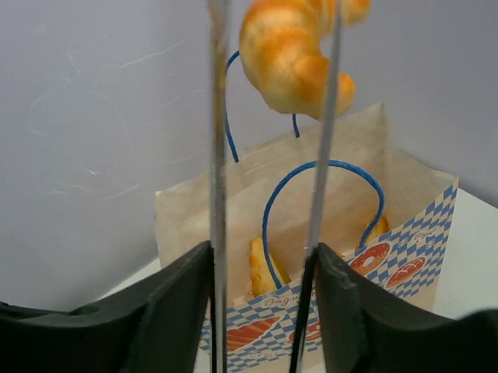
right shift needed to reach the bag at pixel 403,260? Yes or no? Answer: yes
How far are you from the croissant-like roll at pixel 286,65? Measure from the fingertips. Use mm. Answer: 99 mm
How far ahead along the tool axis is the bag at pixel 403,260 from the TCP, in mm? Answer: 92 mm
